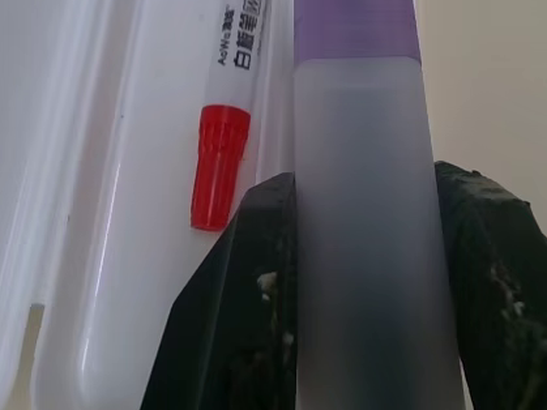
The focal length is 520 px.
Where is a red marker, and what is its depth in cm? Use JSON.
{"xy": [235, 55], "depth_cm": 14.2}
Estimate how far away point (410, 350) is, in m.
0.075
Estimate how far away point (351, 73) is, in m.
0.095
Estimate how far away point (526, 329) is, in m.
0.060
